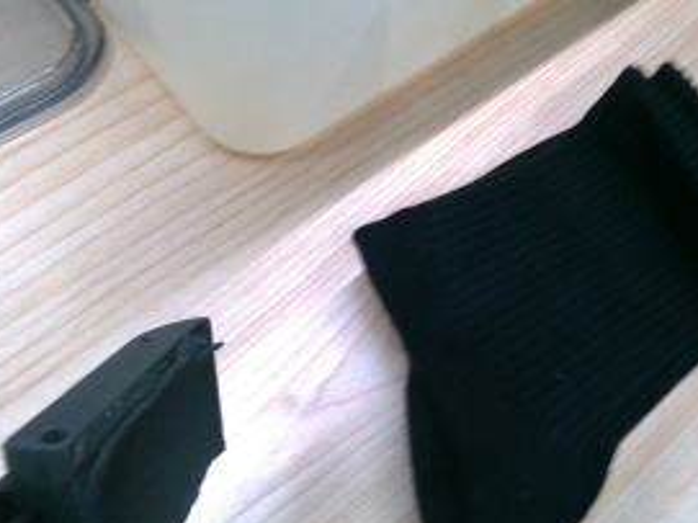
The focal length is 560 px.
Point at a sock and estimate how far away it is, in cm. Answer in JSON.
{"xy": [560, 276], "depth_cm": 17.6}
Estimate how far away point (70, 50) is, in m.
0.200
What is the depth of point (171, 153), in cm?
18.9
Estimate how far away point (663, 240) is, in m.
0.185
